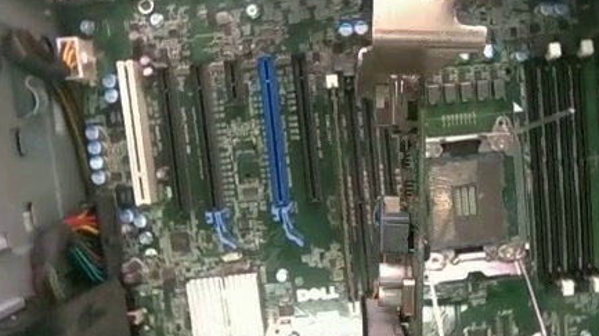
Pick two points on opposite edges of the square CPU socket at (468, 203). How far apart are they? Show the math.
True span ≈ 5.7 cm
Edge pixels: (467, 157), (469, 247)
Span in pixels = sqrt((469 - 467)^2 + (247 - 157)^2) = 90 px
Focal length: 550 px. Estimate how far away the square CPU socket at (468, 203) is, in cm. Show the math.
Depth = focal length * true span / span in pixels = 550 * 5.7 / 90 = 34.8 cm
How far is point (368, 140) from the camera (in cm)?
33.8
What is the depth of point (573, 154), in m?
0.347
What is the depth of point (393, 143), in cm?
34.0
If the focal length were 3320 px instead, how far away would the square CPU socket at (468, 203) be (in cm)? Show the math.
Depth = focal length * true span / span in pixels = 3320 * 5.7 / 90 = 210.3 cm
